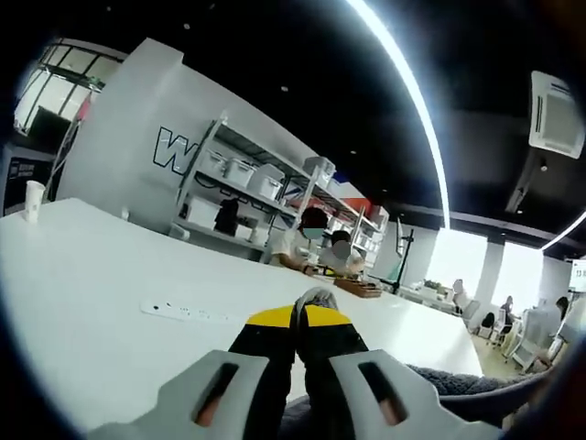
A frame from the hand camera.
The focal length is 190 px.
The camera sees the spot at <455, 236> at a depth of 420.8 cm.
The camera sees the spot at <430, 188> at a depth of 332.6 cm.
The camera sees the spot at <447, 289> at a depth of 258.2 cm.
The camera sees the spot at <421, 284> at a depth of 289.1 cm.
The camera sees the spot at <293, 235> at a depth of 170.4 cm.
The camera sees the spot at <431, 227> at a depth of 482.1 cm.
